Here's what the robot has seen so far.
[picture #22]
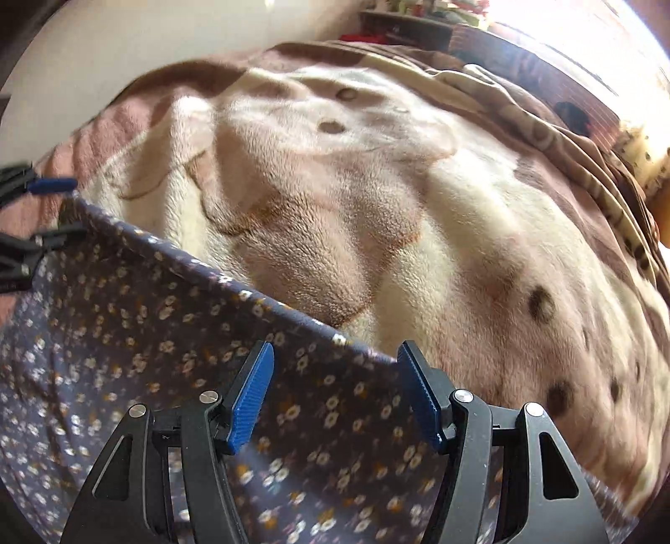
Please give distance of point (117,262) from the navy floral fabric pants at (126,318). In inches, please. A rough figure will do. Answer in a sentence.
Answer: The segment joining point (117,262) and the navy floral fabric pants at (126,318) has a length of 2 inches.
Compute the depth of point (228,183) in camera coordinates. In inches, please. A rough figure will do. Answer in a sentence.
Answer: Point (228,183) is at a depth of 8 inches.
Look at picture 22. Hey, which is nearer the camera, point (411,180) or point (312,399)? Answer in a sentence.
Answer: Comparing how far point (411,180) and point (312,399) are from the camera, the nearer is point (312,399).
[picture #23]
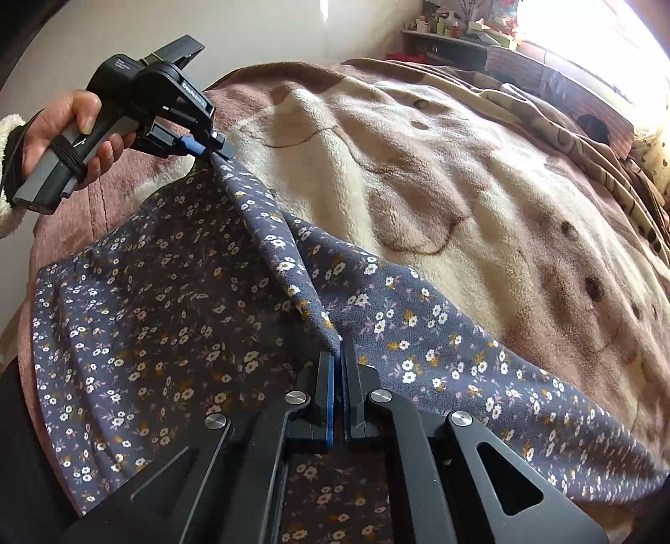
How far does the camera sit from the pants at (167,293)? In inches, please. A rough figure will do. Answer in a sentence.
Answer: Seen from the camera, the pants at (167,293) lie at a depth of 7 inches.
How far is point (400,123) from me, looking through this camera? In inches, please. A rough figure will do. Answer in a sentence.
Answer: As far as I can tell, point (400,123) is 14 inches from the camera.
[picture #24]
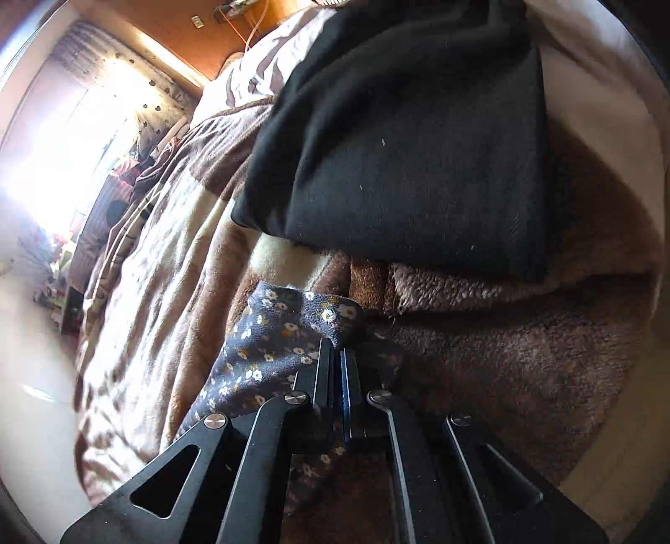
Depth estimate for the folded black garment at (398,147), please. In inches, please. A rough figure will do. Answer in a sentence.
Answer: The depth of the folded black garment at (398,147) is 4 inches.
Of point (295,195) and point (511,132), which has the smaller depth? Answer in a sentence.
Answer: Comparing point (295,195) with point (511,132), the nearer to the camera is point (511,132).
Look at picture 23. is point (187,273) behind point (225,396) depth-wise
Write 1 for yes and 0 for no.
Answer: 1
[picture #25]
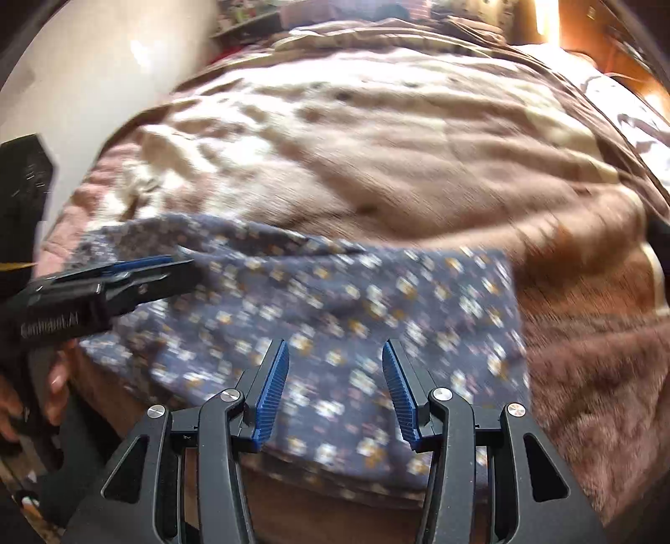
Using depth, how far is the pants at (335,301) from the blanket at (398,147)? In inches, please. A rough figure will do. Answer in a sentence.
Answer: The blanket at (398,147) lies at a distance from the pants at (335,301) of about 8 inches.
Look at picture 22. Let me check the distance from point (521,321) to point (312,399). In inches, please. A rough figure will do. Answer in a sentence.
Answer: distance from point (521,321) to point (312,399) is roughly 6 inches
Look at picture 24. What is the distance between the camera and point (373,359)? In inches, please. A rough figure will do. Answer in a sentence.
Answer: Point (373,359) is at a depth of 5 inches.
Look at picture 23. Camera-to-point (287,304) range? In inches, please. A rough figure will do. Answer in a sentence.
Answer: Seen from the camera, point (287,304) lies at a depth of 7 inches.
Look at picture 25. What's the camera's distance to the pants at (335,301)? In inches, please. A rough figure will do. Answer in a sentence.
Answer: The distance from the camera to the pants at (335,301) is 6 inches.
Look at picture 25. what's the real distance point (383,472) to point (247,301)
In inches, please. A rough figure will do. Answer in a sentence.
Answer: A string stretched from point (383,472) to point (247,301) would measure 5 inches.
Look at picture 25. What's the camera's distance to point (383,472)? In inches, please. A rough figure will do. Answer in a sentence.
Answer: Point (383,472) has a depth from the camera of 4 inches.
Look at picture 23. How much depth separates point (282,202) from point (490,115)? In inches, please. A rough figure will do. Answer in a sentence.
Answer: Relative to point (282,202), point (490,115) is further back by 8 inches.
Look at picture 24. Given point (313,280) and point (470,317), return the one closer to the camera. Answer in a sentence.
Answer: Of point (313,280) and point (470,317), the one in front from the camera's view is point (470,317).
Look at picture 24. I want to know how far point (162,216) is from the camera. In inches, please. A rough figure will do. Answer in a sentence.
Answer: The scene depth at point (162,216) is 22 inches.
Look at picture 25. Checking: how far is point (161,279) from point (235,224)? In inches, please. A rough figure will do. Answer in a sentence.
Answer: The distance from point (161,279) to point (235,224) is 4 inches.
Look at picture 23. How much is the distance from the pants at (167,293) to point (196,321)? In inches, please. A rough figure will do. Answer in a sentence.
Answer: distance from the pants at (167,293) to point (196,321) is roughly 2 inches
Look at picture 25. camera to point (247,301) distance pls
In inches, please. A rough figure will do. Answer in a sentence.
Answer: Seen from the camera, point (247,301) lies at a depth of 7 inches.
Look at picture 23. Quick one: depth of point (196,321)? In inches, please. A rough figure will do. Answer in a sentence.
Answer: Relative to the camera, point (196,321) sits at a depth of 7 inches.
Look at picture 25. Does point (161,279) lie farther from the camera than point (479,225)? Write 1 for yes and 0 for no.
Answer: 0
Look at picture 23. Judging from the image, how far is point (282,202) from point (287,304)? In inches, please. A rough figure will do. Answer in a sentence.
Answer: The distance of point (282,202) from point (287,304) is about 5 inches.
